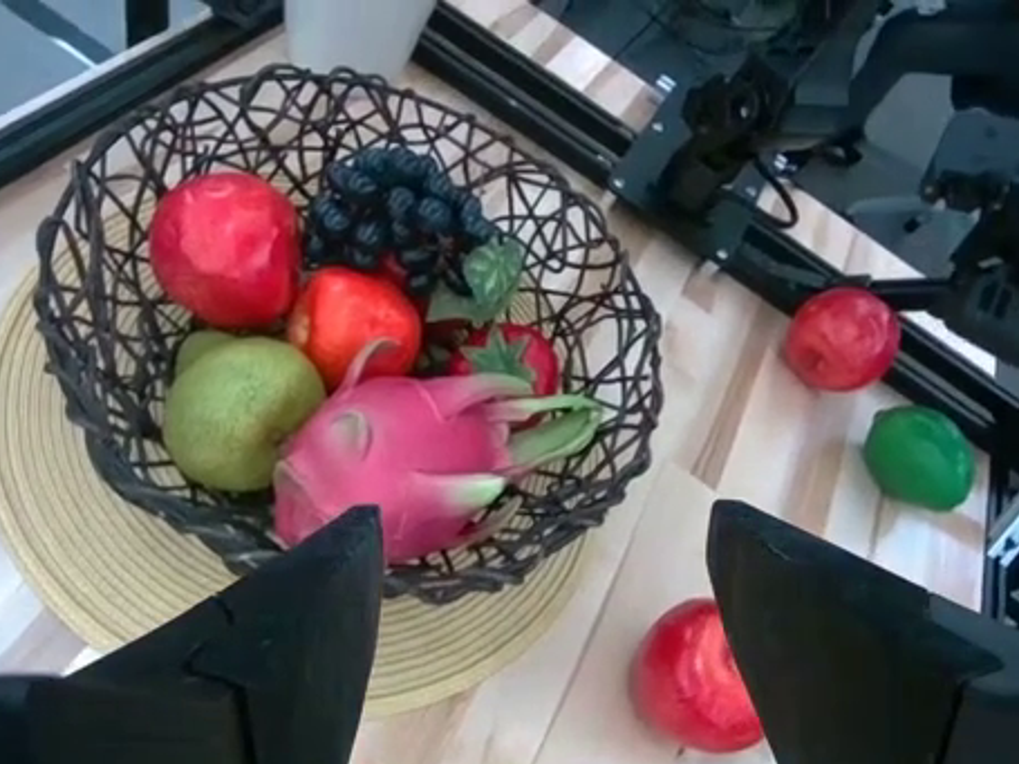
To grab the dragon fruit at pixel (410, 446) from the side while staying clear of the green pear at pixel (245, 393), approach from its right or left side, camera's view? right
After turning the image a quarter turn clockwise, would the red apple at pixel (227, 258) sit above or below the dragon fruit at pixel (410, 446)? above
